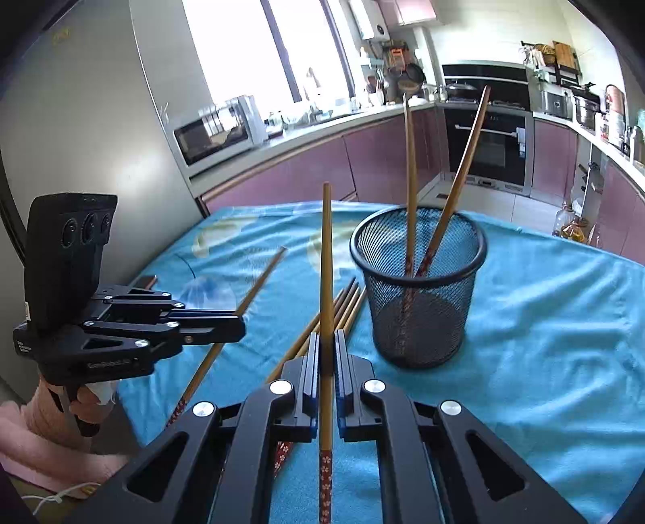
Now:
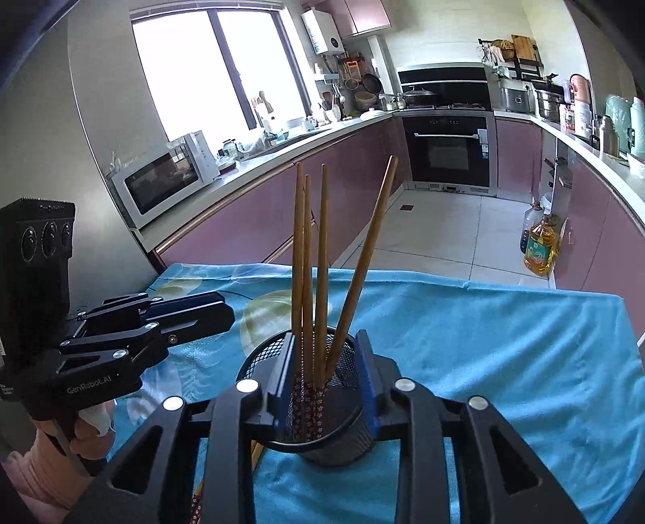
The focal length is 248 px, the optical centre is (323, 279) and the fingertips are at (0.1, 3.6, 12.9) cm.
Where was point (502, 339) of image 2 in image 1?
[555, 271]
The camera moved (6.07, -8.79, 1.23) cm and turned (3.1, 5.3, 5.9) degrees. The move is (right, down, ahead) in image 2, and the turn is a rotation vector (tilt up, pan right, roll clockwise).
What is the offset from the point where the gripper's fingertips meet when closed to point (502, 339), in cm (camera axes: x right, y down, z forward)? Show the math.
Match in image 1: (555, 271)
Lens distortion: too large to triangulate
Estimated depth ≈ 20.4 cm
Right of the camera ≈ 18.8 cm
Down from the camera ≈ 6.3 cm
From the fingertips = (right, down, depth) - fingertips = (18.8, 6.3, 20.4) - (0.1, 3.6, 12.9) = (18.7, 2.7, 7.5) cm
Between the fingers? no
